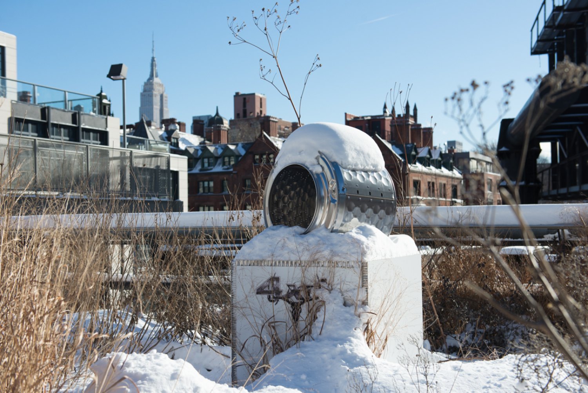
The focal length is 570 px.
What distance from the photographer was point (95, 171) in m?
16.7

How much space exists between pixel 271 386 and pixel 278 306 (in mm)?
886

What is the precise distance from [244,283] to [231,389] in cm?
129

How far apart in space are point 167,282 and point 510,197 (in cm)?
489

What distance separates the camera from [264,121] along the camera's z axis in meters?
49.9

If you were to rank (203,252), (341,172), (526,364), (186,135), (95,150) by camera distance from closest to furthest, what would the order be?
(526,364)
(341,172)
(203,252)
(95,150)
(186,135)

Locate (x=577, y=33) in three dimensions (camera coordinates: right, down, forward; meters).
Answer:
(7.28, -4.18, 14.73)

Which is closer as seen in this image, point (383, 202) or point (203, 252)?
point (383, 202)

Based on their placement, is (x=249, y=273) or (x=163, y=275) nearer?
(x=249, y=273)

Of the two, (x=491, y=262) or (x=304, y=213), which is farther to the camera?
(x=491, y=262)

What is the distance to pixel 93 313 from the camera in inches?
170

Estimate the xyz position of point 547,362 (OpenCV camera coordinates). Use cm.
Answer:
(132, 86, 299)

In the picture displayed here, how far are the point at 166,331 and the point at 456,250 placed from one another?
407 cm

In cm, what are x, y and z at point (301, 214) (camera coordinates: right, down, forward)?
(6, 14, 450)

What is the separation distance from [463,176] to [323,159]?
6.19 feet

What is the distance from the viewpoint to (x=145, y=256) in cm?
639

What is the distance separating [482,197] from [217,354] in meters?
4.03

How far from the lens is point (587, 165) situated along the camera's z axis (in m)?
14.4

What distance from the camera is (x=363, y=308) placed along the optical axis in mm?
3791

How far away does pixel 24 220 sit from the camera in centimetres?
435

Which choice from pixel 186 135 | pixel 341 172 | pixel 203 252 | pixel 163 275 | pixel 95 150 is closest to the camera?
pixel 341 172

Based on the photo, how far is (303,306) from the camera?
3939mm

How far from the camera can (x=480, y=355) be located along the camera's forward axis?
17.7ft
